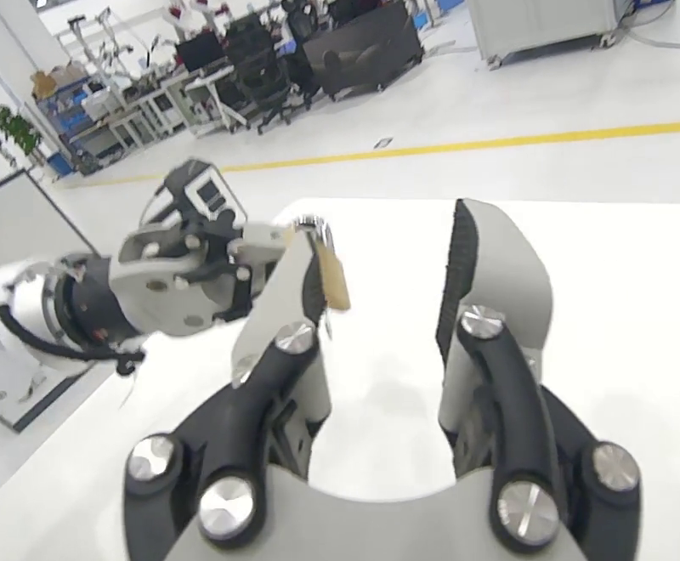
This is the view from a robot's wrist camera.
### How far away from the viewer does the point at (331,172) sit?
around 270.7cm

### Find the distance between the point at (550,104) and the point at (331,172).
around 138.5cm

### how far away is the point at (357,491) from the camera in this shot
around 30.5cm

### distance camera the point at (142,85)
around 533.5cm

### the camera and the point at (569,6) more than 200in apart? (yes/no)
no

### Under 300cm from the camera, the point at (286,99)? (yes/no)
no

